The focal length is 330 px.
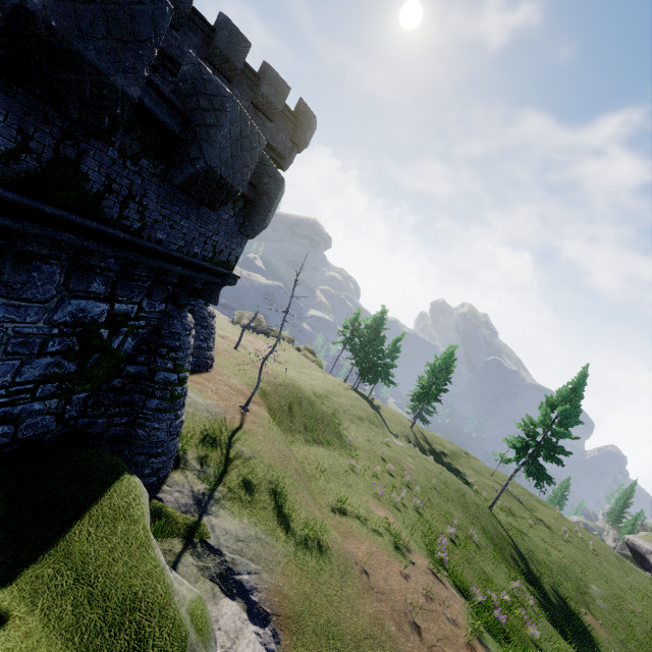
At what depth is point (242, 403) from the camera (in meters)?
17.4

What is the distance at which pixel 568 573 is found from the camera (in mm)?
27438

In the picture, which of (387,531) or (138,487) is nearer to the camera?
(138,487)

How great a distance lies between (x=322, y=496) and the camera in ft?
50.8

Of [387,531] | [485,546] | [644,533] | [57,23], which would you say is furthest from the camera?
[644,533]

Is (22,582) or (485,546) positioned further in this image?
(485,546)

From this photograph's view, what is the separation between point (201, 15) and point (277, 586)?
20816mm

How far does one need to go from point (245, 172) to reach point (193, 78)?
1.75m

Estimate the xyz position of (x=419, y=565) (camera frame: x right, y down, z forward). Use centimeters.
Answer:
(382, 984, 1338)

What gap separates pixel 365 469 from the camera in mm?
20656

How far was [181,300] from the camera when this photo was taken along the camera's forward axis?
883 centimetres

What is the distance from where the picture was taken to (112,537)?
21.3 feet

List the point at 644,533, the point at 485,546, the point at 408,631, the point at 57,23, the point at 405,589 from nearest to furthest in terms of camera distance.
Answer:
1. the point at 57,23
2. the point at 408,631
3. the point at 405,589
4. the point at 485,546
5. the point at 644,533

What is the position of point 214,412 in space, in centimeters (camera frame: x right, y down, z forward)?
(-503, 388, 1470)

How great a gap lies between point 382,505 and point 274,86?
2210cm

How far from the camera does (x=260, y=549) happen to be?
31.9ft

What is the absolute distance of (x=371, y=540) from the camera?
13.6 meters

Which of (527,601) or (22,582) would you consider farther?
(527,601)

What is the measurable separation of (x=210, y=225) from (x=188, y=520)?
8048 millimetres

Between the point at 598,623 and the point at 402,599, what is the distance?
24.3 meters

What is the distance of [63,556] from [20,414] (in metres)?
2.80

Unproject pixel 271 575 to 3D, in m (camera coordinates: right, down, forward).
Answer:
(-1.54, 7.02, 9.19)

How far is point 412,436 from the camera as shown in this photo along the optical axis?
44.2m
